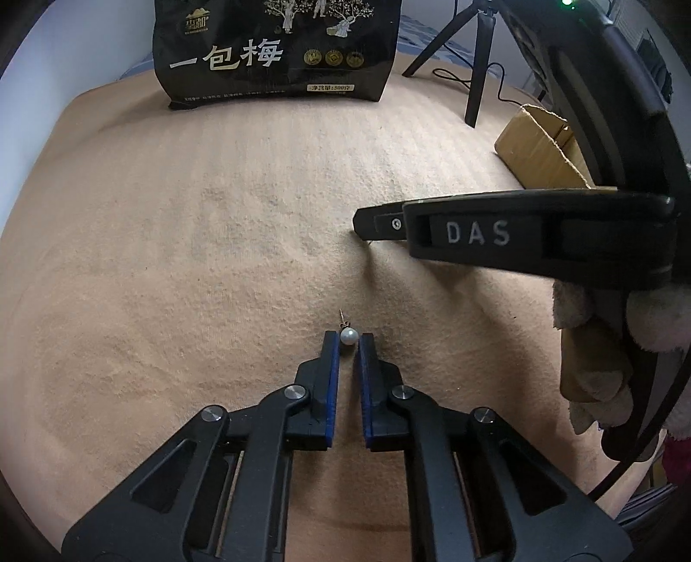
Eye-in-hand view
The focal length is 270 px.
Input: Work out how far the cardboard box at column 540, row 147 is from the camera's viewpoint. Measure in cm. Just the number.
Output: 16.8
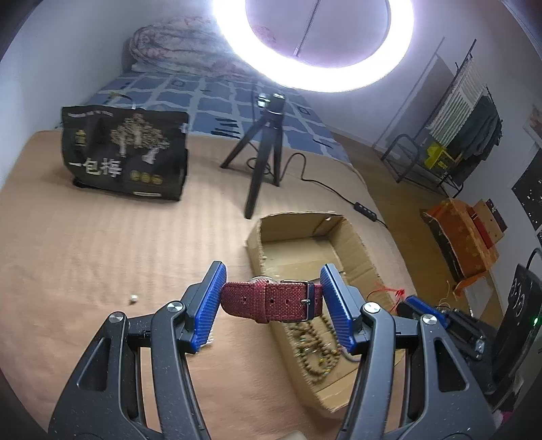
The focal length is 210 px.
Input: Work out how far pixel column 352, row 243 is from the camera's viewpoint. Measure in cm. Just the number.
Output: 32.8
